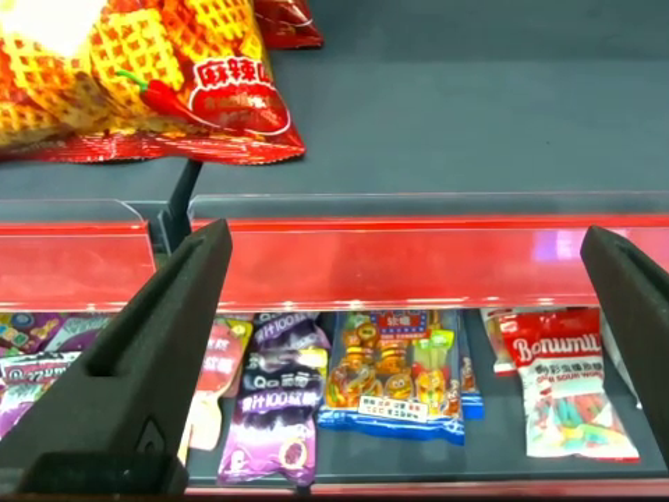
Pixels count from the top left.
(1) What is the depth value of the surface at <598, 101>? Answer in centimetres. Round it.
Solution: approx. 23 centimetres
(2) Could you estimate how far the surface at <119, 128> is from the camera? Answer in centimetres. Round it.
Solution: approx. 21 centimetres
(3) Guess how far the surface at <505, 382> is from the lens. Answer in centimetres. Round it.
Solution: approx. 52 centimetres
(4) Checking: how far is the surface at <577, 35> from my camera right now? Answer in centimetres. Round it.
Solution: approx. 28 centimetres
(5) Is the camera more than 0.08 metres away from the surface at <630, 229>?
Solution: yes
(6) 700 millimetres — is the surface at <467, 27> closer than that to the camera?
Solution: yes
